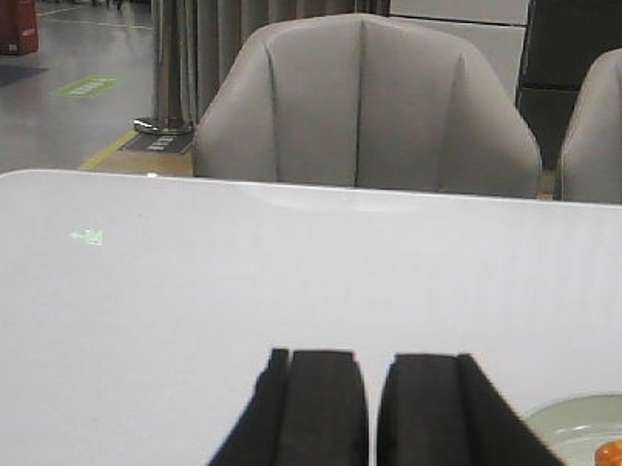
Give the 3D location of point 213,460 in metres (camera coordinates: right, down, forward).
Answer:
(-0.011, 0.026, 0.087)

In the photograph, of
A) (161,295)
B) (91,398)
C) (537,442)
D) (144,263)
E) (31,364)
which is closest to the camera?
(537,442)

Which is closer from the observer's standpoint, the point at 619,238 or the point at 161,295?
the point at 161,295

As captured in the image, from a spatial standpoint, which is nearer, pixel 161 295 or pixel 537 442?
pixel 537 442

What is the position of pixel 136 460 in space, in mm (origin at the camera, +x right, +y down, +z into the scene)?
(-92, 121, 414)

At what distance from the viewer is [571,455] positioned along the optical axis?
0.405m

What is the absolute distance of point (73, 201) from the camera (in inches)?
31.31

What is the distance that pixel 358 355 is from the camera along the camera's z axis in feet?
1.713

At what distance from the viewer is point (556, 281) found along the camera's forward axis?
652mm

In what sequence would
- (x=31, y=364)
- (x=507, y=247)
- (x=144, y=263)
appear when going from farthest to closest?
(x=507, y=247) → (x=144, y=263) → (x=31, y=364)

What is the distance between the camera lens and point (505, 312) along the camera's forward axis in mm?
591

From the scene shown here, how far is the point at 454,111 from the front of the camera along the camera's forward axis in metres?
1.095

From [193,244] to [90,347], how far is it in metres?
0.193

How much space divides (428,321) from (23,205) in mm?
432

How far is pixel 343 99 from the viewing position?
1135 mm

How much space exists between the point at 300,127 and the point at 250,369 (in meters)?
0.660

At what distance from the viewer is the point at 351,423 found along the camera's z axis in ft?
0.308

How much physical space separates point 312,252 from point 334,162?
0.463 meters

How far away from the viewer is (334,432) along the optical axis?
9.2 centimetres

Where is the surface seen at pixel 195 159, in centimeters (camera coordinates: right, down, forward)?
(-15.5, -9.9, 103.8)

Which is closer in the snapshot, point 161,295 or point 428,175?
point 161,295

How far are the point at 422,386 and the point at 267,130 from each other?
99.8 cm

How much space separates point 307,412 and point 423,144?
1047mm
